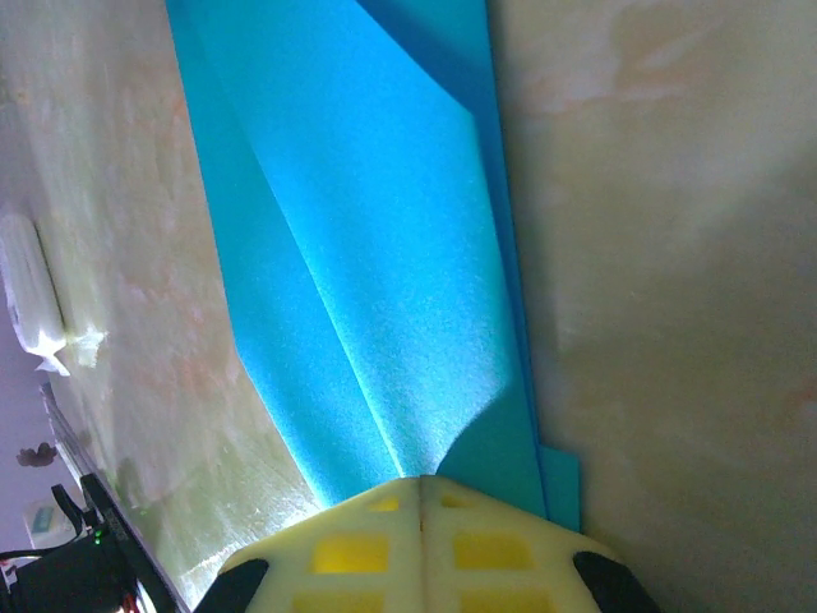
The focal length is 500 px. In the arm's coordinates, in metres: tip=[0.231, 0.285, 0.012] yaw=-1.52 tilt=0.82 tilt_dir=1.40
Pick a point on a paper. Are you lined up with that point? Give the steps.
Paper: at (372, 256)
Where the gripper would land if it went straight down: (431, 495)
Offset right in the image ≈ -0.009 m
Offset up in the image ≈ 0.046 m
Image right, in the arm's axes = (cos(yaw), sin(yaw)) = (cos(-1.52), sin(-1.52)) = (0.051, -0.999)
Image up, in the arm's axes = (-sin(yaw), cos(yaw)) = (0.999, 0.051)
Move = offset right · image right + offset up · image up = -0.009 · (0.051, -0.999) + 0.046 · (0.999, 0.051) = (0.045, 0.011) m
Target = tip + move = (0.231, 0.285) + (0.045, 0.011) = (0.276, 0.296) m
Distance to move = √(0.045² + 0.011²) = 0.046 m
Lined up (within 0.02 m)? 0.046 ≥ 0.02, so no
